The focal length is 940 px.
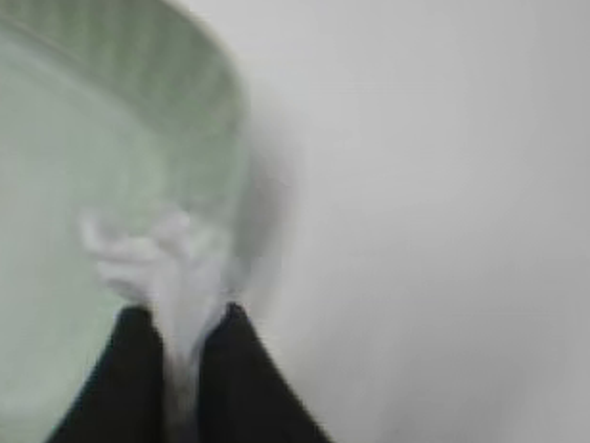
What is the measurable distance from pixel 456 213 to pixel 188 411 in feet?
0.734

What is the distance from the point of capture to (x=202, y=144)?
0.274 meters

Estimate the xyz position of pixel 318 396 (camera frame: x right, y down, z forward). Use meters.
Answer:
(0.008, 0.057, 0.312)

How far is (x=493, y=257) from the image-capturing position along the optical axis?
0.322 meters

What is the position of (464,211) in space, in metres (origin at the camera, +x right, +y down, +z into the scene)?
(0.056, -0.003, 0.322)

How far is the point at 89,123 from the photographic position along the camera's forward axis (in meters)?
0.304

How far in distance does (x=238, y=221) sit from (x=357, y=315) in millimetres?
50

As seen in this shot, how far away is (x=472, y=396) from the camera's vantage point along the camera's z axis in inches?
12.55

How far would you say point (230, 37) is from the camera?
31.6cm

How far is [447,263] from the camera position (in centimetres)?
32.0

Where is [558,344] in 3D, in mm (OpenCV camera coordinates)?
(86, 40, 323)

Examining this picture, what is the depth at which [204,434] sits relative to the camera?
97 mm

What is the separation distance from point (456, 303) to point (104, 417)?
9.47 inches

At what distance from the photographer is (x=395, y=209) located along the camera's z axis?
31.9 centimetres

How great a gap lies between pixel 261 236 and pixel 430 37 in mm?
89

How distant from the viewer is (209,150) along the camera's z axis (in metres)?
0.262

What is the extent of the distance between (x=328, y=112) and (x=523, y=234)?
76 millimetres

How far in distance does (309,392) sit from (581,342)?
9.1 centimetres
